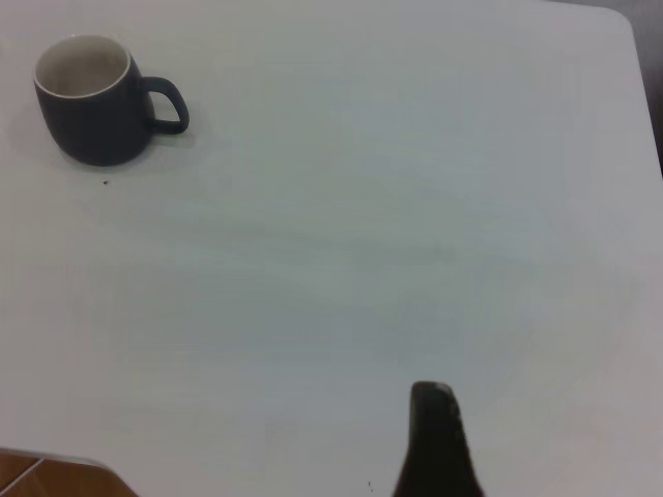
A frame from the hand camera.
**Determine the physical width of the mug at [93, 92]. I need it in mm. Digits only.**
95

**What's the z-distance of the handle at [157, 85] from the camera (mm)? Digits only.**
547

